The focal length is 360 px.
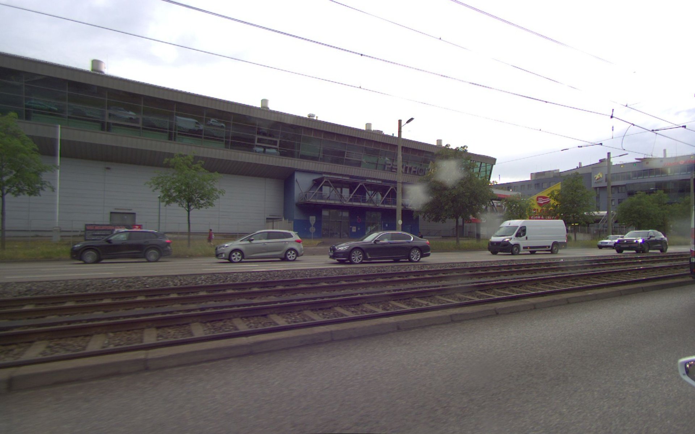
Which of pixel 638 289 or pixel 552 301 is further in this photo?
pixel 638 289

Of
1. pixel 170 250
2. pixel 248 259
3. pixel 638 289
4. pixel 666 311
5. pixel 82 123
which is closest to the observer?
pixel 666 311

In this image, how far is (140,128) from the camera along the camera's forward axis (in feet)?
121

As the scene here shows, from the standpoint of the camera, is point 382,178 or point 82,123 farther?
point 382,178

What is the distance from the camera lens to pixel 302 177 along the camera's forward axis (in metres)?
47.9

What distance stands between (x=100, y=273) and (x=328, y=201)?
3756 centimetres

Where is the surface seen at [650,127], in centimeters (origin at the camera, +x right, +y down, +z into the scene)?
(1335, -394, 1585)

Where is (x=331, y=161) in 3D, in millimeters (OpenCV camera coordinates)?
(-2573, -7849, 49628)

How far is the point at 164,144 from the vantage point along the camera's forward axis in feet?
125

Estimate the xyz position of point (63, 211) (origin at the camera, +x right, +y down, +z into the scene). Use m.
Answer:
(-29.34, -0.80, 36.53)

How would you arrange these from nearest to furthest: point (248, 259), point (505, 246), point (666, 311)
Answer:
1. point (666, 311)
2. point (248, 259)
3. point (505, 246)

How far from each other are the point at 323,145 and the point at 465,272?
3946 cm

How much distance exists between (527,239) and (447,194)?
9805 mm

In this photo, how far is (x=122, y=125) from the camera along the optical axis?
36.0 m

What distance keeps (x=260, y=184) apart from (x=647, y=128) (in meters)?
40.4

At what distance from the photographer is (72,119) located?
33848 millimetres

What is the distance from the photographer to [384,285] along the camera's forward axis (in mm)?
8908

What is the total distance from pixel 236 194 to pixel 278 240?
30.4 meters

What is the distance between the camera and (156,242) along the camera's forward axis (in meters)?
18.7

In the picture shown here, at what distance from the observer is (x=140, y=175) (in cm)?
4039

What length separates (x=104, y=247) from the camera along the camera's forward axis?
17.9 meters

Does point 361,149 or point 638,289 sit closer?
point 638,289

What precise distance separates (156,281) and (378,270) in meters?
6.37
